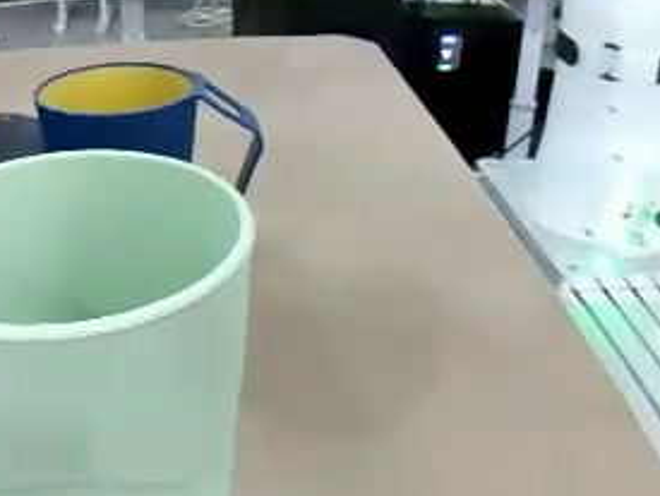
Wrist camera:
When pixel (75, 17) and pixel (649, 3) are compared by camera distance, the farther is pixel (75, 17).
Straight-line distance, pixel (75, 17) to pixel (346, 85): 369.3 cm.
The distance from the camera to pixel (514, 22) comes out to 270.1 cm.
A straight line from pixel (514, 22) to pixel (61, 116) would be 252.6 cm long.
For pixel (368, 140) versus pixel (61, 116), closer to the camera is pixel (61, 116).
For pixel (346, 85) versus pixel (478, 37), the deeper object is pixel (478, 37).
